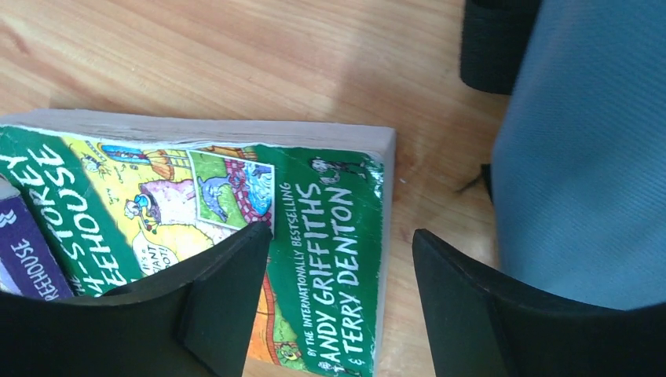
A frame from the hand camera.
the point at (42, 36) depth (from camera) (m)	0.175
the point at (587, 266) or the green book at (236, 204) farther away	green book at (236, 204)
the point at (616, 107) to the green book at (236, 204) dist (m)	0.132
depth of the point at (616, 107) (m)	0.075
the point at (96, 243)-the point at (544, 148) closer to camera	point at (544, 148)
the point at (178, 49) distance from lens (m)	0.156
